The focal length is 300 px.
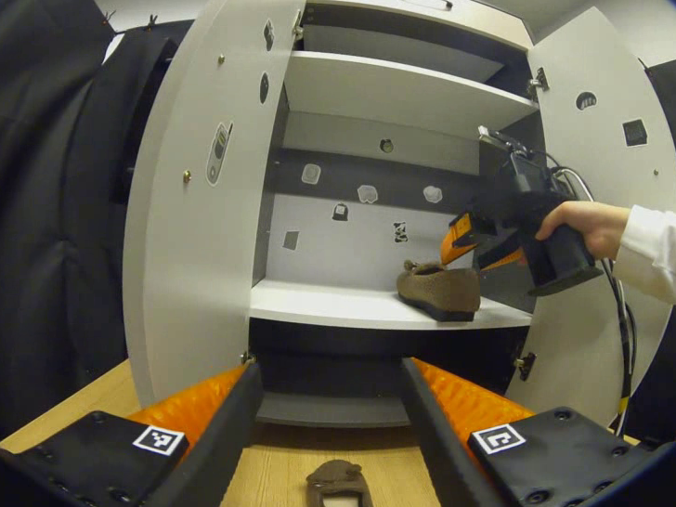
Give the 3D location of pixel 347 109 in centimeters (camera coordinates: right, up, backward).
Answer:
(2.5, 38.8, -63.0)

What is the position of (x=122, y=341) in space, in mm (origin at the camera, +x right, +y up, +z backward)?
(-809, -400, -866)

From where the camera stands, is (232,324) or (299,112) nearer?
(232,324)

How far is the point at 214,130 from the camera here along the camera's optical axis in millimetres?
184

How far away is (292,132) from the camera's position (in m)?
0.691

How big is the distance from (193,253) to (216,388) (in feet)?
0.358

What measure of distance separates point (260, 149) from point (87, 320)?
98.1cm

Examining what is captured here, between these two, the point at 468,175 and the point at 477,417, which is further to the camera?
the point at 468,175

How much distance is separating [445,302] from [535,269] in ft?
0.489

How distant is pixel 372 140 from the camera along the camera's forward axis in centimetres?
70.5

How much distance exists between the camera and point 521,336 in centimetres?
47.1

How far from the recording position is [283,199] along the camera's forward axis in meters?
0.708

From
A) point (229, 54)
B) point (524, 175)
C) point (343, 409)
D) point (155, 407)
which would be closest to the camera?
point (155, 407)

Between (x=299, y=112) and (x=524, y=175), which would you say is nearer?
(x=524, y=175)

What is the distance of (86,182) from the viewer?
68.1cm

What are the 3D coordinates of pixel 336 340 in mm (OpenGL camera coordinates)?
(-2, -237, -686)

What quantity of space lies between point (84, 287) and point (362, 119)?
1.069 meters

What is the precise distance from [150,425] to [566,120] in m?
0.641

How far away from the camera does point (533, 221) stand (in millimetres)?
282

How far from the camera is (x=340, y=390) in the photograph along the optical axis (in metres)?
0.522

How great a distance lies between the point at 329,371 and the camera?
1.946 feet

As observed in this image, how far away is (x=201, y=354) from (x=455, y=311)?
335mm

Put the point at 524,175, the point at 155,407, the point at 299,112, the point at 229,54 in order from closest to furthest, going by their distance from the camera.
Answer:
the point at 155,407 < the point at 229,54 < the point at 524,175 < the point at 299,112
